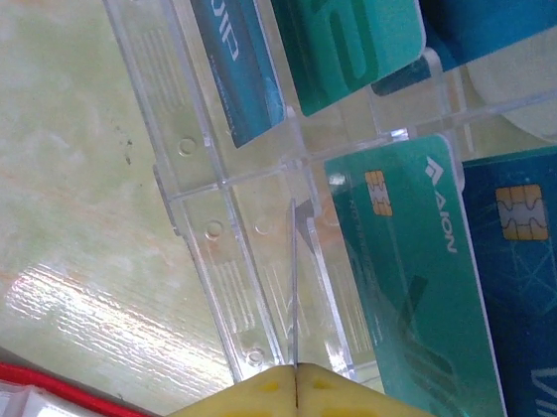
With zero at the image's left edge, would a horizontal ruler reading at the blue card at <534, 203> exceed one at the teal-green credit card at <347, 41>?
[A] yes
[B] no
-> A
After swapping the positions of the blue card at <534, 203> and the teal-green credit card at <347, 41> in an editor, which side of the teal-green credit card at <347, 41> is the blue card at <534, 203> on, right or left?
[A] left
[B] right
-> A
